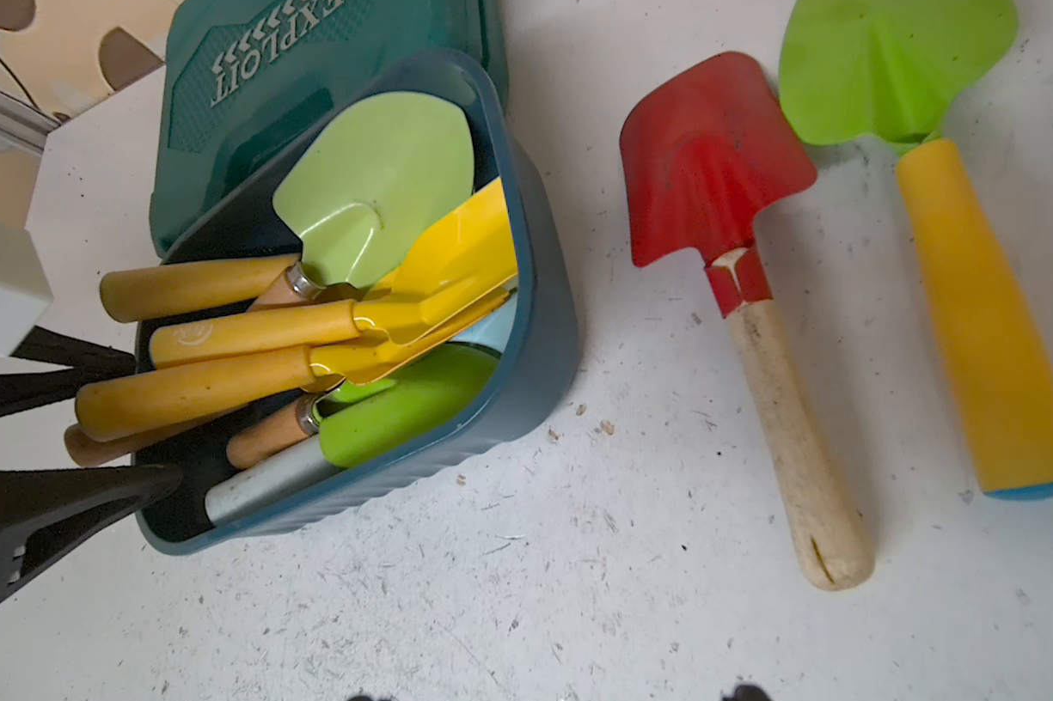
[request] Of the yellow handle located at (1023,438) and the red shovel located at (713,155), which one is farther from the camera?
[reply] red shovel
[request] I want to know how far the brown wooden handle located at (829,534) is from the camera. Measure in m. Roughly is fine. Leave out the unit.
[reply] 0.18
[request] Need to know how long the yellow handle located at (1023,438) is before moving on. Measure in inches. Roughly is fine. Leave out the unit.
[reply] 4
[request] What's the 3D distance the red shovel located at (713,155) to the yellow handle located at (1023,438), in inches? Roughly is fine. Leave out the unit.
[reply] 5
